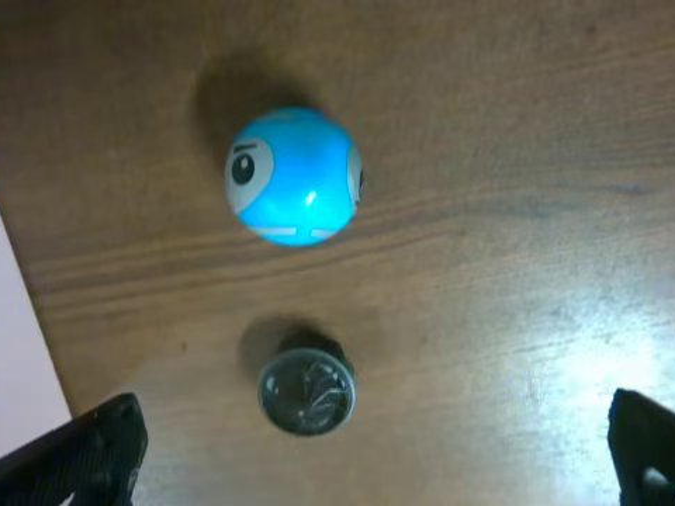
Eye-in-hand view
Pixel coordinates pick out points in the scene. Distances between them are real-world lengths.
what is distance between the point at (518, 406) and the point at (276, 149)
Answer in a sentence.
distance from the point at (518, 406) to the point at (276, 149) is roughly 20.1 cm
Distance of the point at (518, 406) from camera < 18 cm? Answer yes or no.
no
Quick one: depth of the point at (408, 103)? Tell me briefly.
The point at (408, 103) sits 22.5 cm from the camera.
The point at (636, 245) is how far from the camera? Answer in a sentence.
The distance from the camera to the point at (636, 245) is 23.4 cm.
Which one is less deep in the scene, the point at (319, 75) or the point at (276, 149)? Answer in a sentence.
Comparing the point at (319, 75) with the point at (276, 149), the nearer to the camera is the point at (276, 149).
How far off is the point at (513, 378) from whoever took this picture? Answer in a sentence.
In this image, the depth of the point at (513, 378) is roughly 25.7 cm.
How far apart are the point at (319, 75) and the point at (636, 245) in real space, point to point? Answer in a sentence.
The point at (636, 245) lies at a distance from the point at (319, 75) of about 18.9 cm.
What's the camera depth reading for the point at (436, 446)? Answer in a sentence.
The estimated depth of the point at (436, 446) from the camera is 27.1 cm.
